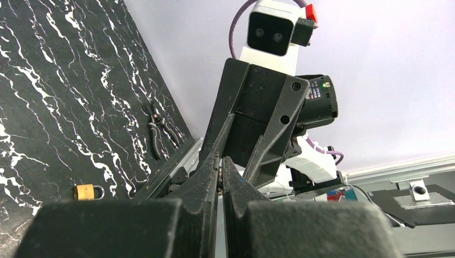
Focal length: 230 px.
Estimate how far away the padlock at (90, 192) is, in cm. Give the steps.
Physical span ≈ 6.0 cm
Edge pixels: (74, 192), (104, 192)
Span in the image = 104 - 74 = 30 px
Depth = focal length * physical span / span in the image = 230 * 6.0 / 30 = 46.0 cm
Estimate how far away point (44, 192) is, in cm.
37.9
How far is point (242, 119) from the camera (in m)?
0.23
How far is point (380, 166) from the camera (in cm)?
73.5
